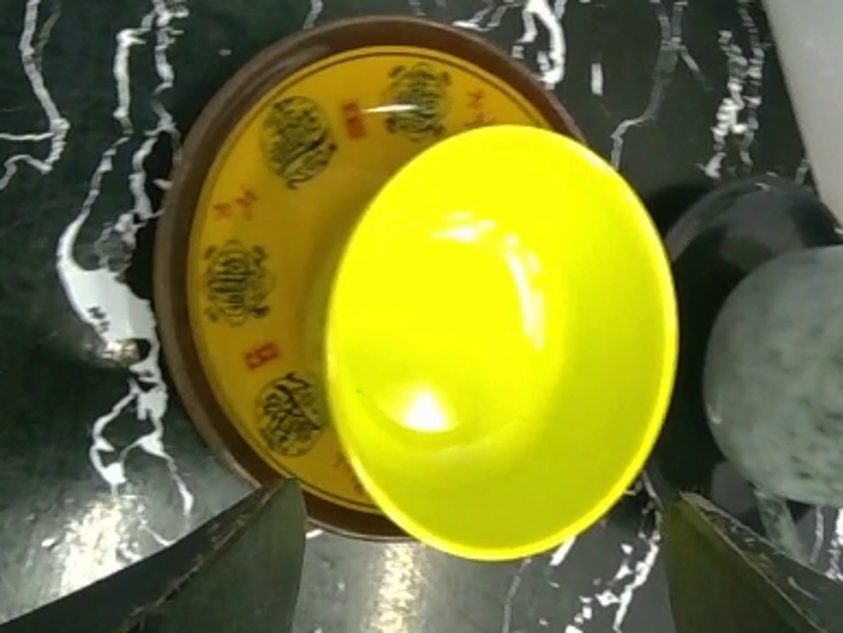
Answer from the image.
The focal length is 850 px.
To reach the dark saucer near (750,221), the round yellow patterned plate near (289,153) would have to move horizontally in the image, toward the right.
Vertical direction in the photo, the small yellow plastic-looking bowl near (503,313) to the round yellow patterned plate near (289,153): up.
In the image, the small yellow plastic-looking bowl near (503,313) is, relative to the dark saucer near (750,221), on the left.
